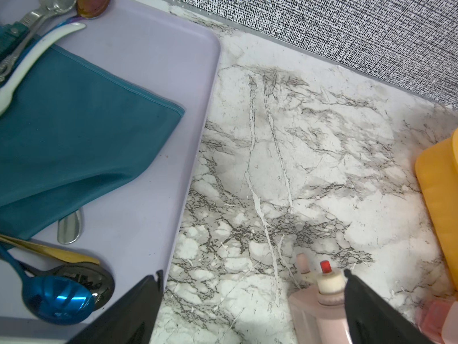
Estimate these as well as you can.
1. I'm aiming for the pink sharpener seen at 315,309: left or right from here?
right
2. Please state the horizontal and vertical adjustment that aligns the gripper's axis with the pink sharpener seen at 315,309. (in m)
right by 0.062; down by 0.095
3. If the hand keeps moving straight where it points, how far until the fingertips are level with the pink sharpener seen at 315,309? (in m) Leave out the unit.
0.043
